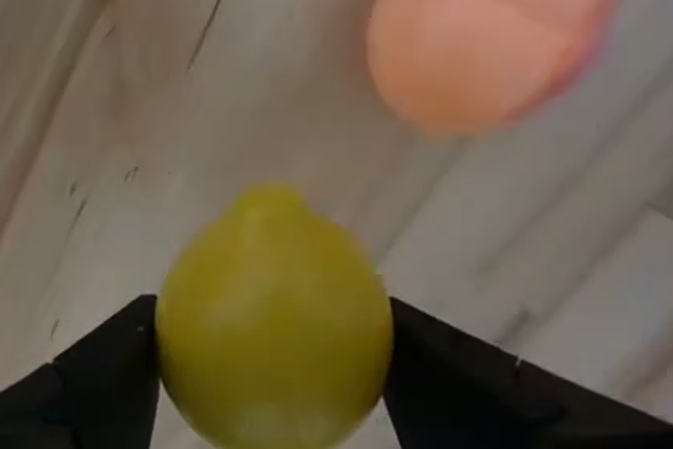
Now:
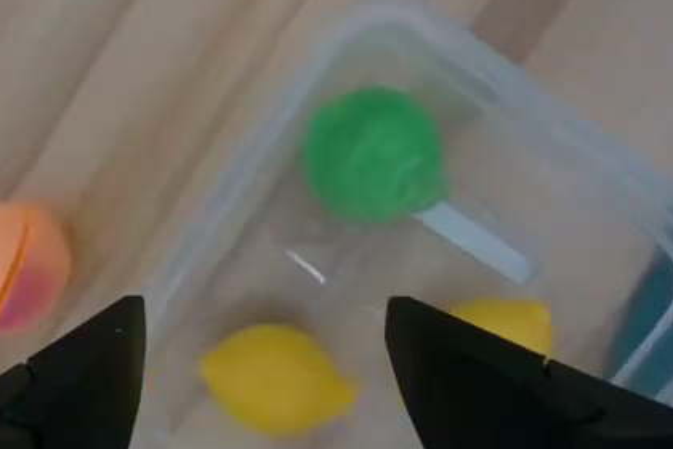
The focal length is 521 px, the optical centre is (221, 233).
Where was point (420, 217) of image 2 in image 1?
out of view
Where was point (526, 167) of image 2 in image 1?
out of view
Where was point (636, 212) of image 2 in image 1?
out of view
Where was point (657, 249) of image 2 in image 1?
out of view
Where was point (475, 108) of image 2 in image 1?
out of view
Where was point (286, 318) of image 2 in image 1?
out of view
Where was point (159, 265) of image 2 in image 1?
[627, 16]
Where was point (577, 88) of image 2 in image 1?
out of view
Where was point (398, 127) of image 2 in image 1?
out of view
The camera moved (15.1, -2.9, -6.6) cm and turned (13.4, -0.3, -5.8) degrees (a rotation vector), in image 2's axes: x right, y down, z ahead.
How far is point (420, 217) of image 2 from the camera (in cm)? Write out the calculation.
In image 1: out of view, so can't triangulate
Depth by eye ~ 22.5 cm
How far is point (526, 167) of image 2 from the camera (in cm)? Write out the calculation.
In image 1: out of view, so can't triangulate
Depth by eye ~ 22.3 cm
